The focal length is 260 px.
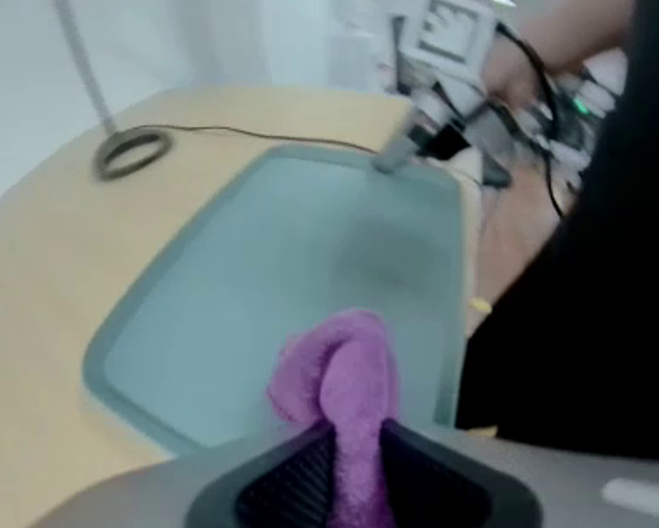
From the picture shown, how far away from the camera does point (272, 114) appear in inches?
17.99

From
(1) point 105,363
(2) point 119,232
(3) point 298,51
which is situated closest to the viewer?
(1) point 105,363

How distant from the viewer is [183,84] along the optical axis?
0.818 metres

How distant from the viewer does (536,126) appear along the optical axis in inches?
8.32

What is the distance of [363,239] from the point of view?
22.1cm

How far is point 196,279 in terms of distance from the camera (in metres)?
0.193

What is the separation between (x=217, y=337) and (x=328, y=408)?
95mm

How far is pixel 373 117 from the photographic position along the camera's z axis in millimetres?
439

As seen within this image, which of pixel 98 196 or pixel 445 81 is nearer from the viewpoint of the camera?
pixel 445 81

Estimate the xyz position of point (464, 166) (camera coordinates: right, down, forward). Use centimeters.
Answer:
(18.2, -13.6, 32.6)

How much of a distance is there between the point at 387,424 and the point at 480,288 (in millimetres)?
1259

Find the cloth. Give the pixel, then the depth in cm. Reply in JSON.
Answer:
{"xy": [354, 424], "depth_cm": 9.7}

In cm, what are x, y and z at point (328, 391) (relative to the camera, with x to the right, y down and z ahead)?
(-0.1, 5.5, 10.5)

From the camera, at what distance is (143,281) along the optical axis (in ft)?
0.616

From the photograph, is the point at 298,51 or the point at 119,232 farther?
the point at 298,51

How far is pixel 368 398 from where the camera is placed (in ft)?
0.337

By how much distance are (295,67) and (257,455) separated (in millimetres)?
1361

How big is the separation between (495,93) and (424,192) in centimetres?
12.5

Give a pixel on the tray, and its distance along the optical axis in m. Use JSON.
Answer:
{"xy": [278, 269], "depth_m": 0.199}
